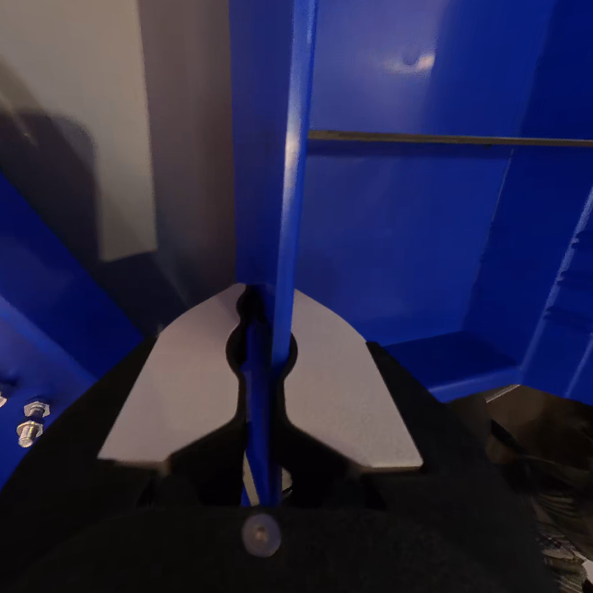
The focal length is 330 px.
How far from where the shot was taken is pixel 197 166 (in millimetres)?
178

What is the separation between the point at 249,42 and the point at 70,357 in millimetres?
111

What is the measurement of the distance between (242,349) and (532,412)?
2.41 metres

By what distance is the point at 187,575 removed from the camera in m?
0.04

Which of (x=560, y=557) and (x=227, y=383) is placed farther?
(x=560, y=557)

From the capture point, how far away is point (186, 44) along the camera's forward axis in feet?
0.51

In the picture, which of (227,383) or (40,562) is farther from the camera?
(227,383)

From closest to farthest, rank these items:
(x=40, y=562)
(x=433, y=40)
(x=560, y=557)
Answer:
(x=40, y=562)
(x=433, y=40)
(x=560, y=557)

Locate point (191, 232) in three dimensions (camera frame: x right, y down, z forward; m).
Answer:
(-0.065, -0.038, 0.191)

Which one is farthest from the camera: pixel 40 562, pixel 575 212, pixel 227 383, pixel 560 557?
pixel 560 557

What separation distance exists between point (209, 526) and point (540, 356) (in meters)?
0.25

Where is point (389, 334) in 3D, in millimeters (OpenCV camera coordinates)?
(67, 29, 248)

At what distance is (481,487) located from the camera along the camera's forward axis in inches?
2.45

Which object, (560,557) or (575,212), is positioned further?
(560,557)

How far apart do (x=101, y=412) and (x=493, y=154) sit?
0.839 feet

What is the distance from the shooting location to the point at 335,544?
0.05 metres

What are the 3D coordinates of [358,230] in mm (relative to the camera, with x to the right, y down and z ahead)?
(36, -40, 206)

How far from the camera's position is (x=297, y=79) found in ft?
0.23

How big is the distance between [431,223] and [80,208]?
0.687 ft

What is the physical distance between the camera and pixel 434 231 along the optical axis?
0.23 m

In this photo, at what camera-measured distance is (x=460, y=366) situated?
233 mm

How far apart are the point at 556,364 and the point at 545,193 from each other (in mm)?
107

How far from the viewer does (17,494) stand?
2.00 inches
